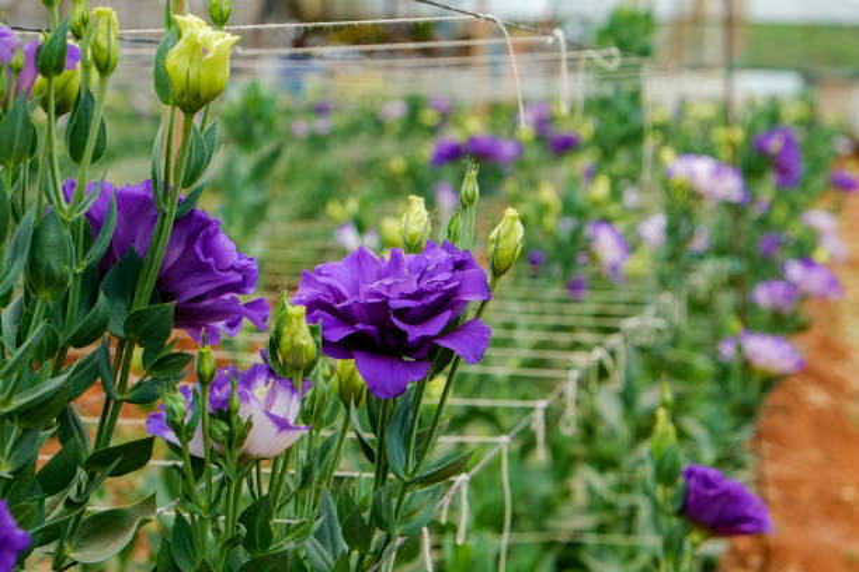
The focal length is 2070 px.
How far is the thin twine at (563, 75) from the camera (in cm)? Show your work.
Edge pixels: (558, 27), (567, 113)
Physical size ≈ 4.9 cm
Apparent size = √((567 - 558)² + (113 - 27)²) = 86 px
Distance = focal length × physical size / apparent size = 2070 × 4.9 / 86 = 117.9 cm
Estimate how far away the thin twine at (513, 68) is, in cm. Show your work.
Edge pixels: (487, 13), (526, 127)
Physical size ≈ 5.6 cm
Apparent size = √((526 - 487)² + (127 - 13)²) = 120 px
Distance = focal length × physical size / apparent size = 2070 × 5.6 / 120 = 96.6 cm
